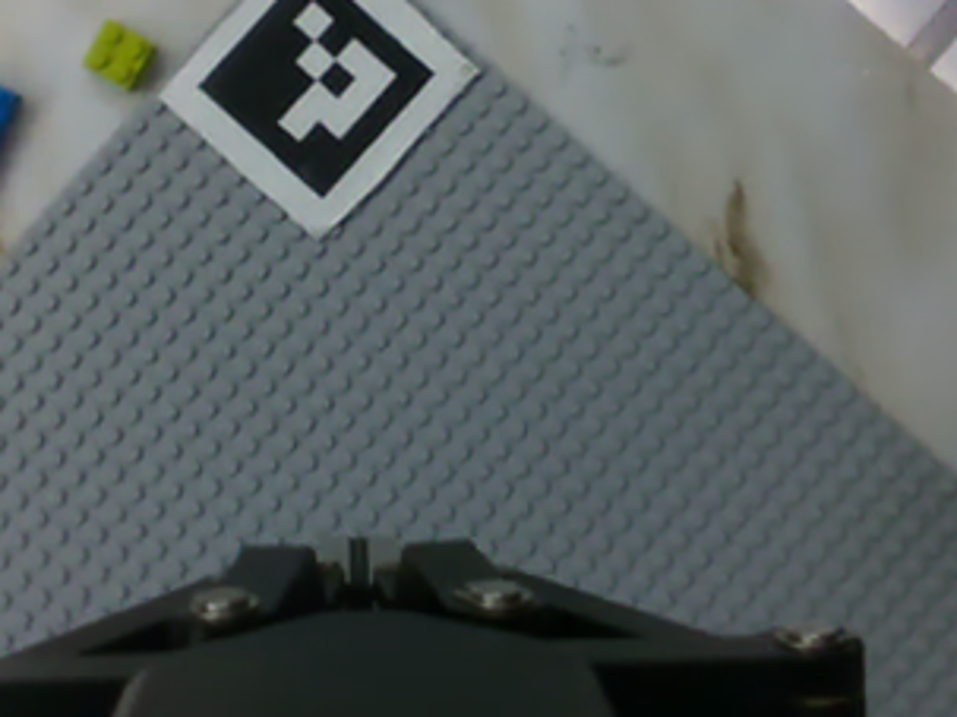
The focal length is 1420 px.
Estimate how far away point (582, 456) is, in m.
0.42
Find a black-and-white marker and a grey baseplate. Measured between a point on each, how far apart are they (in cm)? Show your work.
Black-and-white marker: pixel (323, 74), depth ≈ 42.4 cm
Grey baseplate: pixel (484, 371), depth ≈ 42.2 cm
Offset in the image plane ≈ 10.0 cm
Depth offset = 42.4 − 42.2 = 0.2 cm
Total distance = √(offset in the image plane² + depth offset²) = √(10.0² + 0.2²) = 10.0 cm
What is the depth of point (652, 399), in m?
0.42
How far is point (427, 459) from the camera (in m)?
0.42
